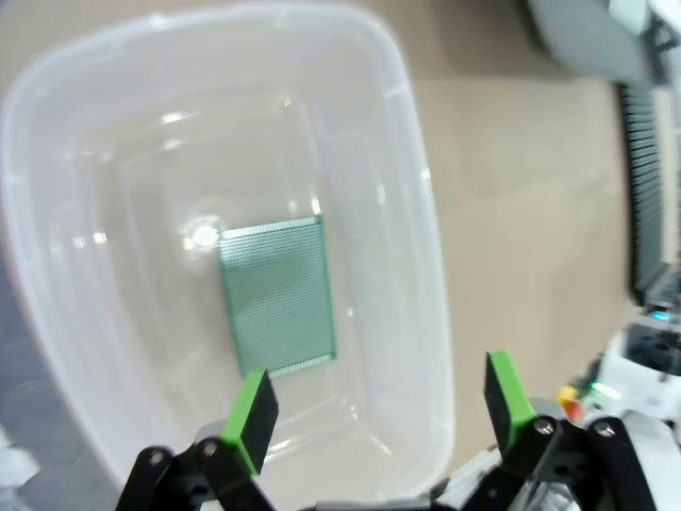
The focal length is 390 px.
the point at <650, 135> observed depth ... 54 cm
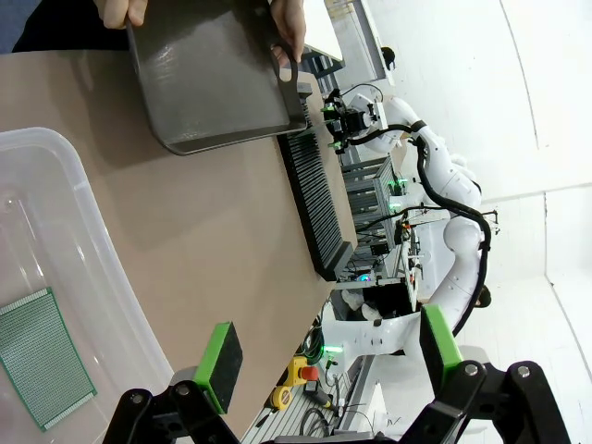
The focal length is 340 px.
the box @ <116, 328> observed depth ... 25 cm
